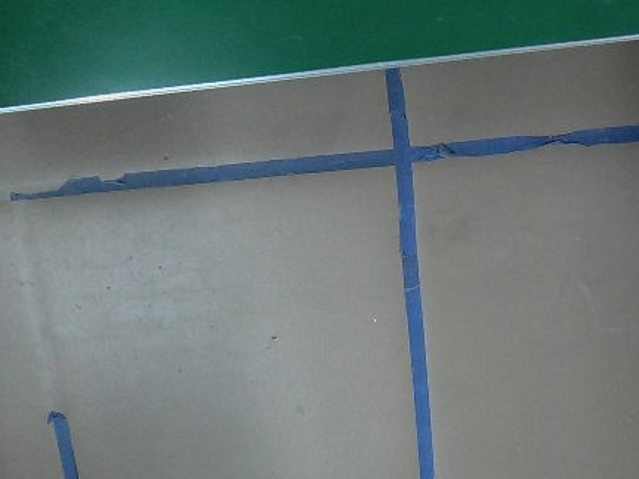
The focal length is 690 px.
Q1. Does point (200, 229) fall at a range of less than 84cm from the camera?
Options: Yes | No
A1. Yes

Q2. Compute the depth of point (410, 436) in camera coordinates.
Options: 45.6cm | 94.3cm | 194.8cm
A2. 45.6cm

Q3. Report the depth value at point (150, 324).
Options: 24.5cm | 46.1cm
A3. 46.1cm

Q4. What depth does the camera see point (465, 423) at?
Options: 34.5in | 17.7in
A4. 17.7in

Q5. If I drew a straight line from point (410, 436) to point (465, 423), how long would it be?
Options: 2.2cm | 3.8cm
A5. 3.8cm

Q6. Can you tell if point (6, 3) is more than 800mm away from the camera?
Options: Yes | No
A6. No

